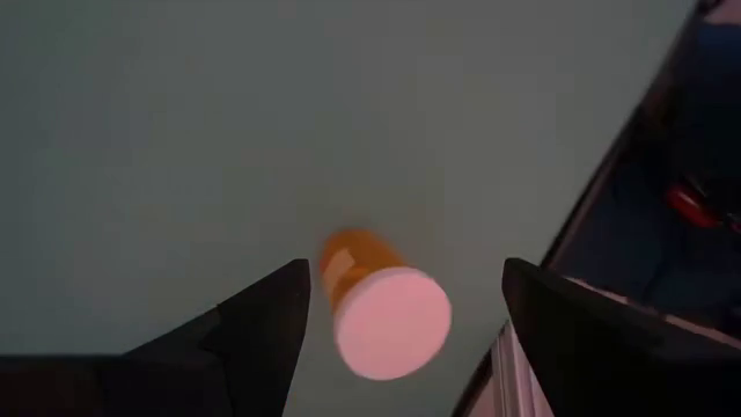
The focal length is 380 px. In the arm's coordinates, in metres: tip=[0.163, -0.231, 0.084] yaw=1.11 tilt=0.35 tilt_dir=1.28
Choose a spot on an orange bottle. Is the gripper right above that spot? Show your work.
Orange bottle: at (376, 307)
Where the gripper would land: (330, 198)
Gap right in the picture ≈ 0.000 m
Gap up in the picture ≈ -0.028 m
Picture right, in the arm's axes = (cos(yaw), sin(yaw)) = (cos(1.11), sin(1.11)) = (0.445, 0.896)
Picture up, in the arm's axes = (-sin(yaw), cos(yaw)) = (-0.896, 0.445)
Move = gap right × picture right + gap up × picture up = 0.000 × (0.445, 0.896) + (-0.028) × (-0.896, 0.445) = (0.025, -0.012) m
Goal = tip + move = (0.163, -0.231) + (0.025, -0.012) = (0.188, -0.243) m
Distance to move = √(0.025² + (-0.012)²) = 0.028 m
Lined up (within 0.02 m)? 0.028 ≥ 0.02, so no
